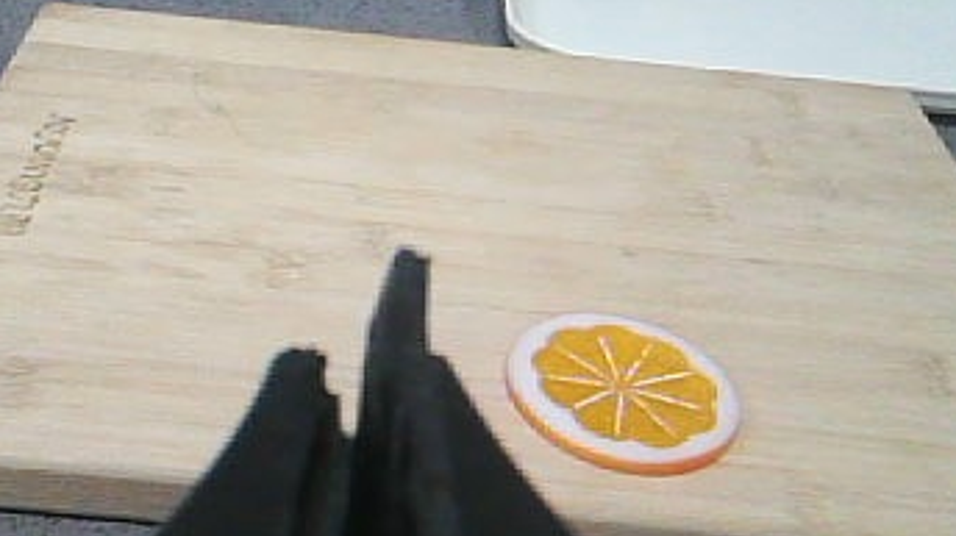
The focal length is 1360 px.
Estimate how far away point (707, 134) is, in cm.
47.3
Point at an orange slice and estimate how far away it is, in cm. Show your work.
Location: (610, 384)
Opposite edges: (509, 356), (735, 431)
Apparent size = √((735 − 509)² + (431 − 356)²) = 238 px
Physical size ≈ 5.8 cm
Depth = focal length × physical size ÷ apparent size = 1360 × 5.8 ÷ 238 = 33.1 cm
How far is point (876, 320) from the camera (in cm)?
38.7
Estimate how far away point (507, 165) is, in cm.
44.2
